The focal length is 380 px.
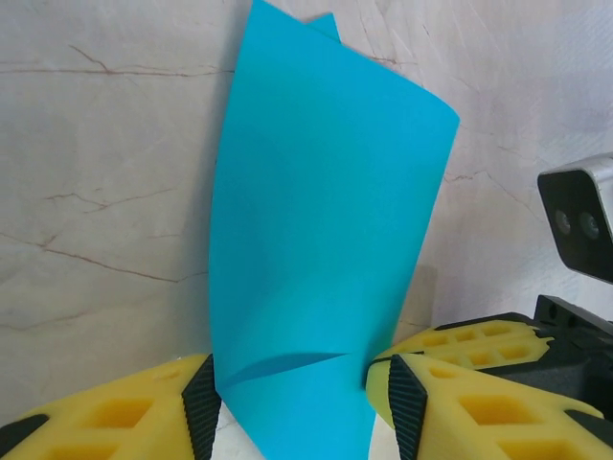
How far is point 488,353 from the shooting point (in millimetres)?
132

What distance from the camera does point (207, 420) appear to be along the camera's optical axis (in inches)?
3.33

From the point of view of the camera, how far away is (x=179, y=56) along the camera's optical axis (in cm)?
8.9

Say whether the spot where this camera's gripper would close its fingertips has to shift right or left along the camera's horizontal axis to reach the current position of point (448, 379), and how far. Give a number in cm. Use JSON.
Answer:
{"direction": "right", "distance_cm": 2.8}

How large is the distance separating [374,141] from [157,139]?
0.236 ft

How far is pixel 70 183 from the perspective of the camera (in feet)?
0.260

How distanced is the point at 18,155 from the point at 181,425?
0.200 feet

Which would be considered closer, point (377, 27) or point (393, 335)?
point (377, 27)

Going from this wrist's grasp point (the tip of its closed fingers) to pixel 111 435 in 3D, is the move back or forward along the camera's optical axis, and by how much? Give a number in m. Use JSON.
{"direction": "back", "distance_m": 0.036}

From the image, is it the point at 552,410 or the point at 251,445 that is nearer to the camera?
the point at 552,410

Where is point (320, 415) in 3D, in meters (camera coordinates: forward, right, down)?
(0.135, 0.007, 0.066)

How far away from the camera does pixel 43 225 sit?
7.7 centimetres

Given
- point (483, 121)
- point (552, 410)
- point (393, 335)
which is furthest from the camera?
point (483, 121)

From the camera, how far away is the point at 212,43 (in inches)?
3.69

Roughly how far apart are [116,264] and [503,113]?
0.626 ft

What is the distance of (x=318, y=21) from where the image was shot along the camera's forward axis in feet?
0.365

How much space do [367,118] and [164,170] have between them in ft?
0.227

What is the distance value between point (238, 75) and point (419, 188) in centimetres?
8.3

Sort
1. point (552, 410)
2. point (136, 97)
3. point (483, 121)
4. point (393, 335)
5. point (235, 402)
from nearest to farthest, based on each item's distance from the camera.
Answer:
point (552, 410), point (136, 97), point (235, 402), point (393, 335), point (483, 121)

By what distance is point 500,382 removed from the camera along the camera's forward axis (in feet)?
0.234

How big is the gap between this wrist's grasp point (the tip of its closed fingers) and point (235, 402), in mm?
31

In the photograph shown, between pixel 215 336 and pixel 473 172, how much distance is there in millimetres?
143

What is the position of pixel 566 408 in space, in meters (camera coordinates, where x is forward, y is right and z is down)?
(0.062, 0.044, 0.030)

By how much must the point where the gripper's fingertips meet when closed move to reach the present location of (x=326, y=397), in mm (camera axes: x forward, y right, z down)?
(43, 8, 25)

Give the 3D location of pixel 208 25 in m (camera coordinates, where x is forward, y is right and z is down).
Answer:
(0.092, -0.023, -0.051)

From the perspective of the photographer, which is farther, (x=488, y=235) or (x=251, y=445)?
(x=488, y=235)

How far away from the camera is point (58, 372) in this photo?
0.083 m
